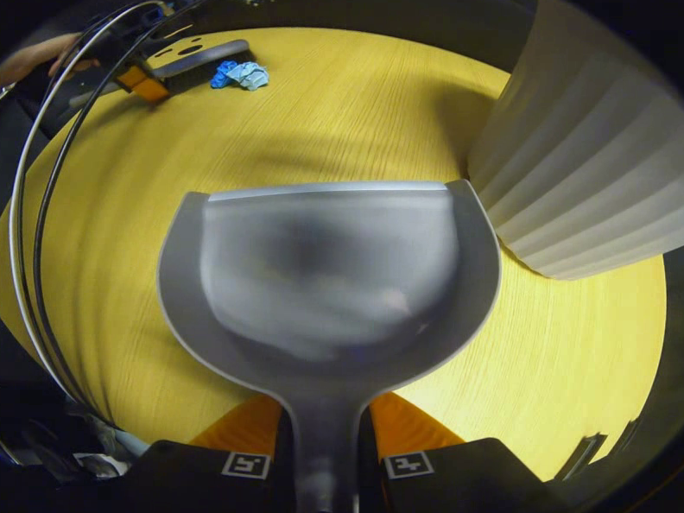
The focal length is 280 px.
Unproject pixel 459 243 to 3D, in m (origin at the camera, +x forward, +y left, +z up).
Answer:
(0.167, -0.076, 0.010)

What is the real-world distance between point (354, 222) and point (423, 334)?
0.289 feet

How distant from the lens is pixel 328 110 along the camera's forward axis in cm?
24.5

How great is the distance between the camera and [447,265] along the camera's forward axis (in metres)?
0.165

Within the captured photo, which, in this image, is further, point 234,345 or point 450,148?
point 450,148

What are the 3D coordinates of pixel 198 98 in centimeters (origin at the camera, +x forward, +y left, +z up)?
(24.9, 16.8, 22.2)

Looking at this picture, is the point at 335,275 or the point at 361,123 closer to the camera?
the point at 335,275

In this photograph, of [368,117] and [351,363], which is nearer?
[351,363]

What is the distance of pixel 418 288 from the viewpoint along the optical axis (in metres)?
0.164

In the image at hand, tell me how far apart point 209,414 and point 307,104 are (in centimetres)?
32.9

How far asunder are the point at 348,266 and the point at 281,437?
0.376 ft

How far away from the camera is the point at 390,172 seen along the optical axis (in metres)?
0.222

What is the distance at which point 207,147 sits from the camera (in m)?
0.222

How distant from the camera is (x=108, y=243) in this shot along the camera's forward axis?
183mm

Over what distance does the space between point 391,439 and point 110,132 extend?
17.41 inches

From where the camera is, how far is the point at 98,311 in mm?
164

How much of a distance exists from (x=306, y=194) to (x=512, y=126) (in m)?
0.145

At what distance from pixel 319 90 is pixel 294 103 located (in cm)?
4.0

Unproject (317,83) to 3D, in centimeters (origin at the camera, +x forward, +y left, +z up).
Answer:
(26.4, 2.4, 23.1)

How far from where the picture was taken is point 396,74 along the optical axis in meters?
0.284

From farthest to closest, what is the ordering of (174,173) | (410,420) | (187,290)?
(174,173) > (187,290) > (410,420)

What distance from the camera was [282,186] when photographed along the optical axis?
16.9 centimetres

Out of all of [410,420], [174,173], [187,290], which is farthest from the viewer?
[174,173]
